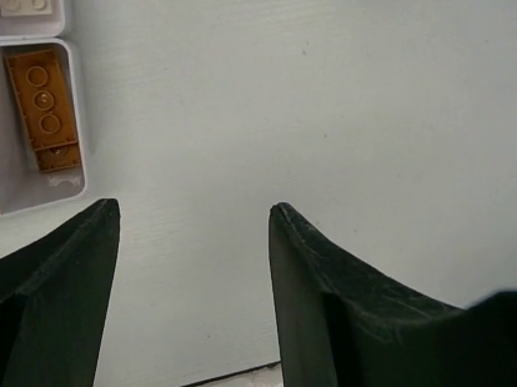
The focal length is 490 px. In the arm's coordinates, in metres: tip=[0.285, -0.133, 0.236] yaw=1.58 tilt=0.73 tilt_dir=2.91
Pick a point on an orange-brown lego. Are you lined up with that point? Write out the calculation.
Orange-brown lego: at (36, 78)
Where the gripper would land if lowered vertically: (139, 125)
Offset right in the picture ≈ -0.067 m
Offset up in the picture ≈ 0.036 m
Picture right, in the arm's axes = (cos(yaw), sin(yaw)) = (cos(1.58), sin(1.58)) = (-0.009, 1.000)
Picture up, in the arm's axes = (-sin(yaw), cos(yaw)) = (-1.000, -0.009)
Move = offset right × picture right + offset up × picture up = -0.067 × (-0.009, 1.000) + 0.036 × (-1.000, -0.009) = (-0.035, -0.067) m
Goal = tip + move = (0.285, -0.133) + (-0.035, -0.067) = (0.250, -0.200) m
Length of the move = √((-0.035)² + (-0.067)²) = 0.076 m
Lined up (within 0.02 m)? 0.076 ≥ 0.02, so no
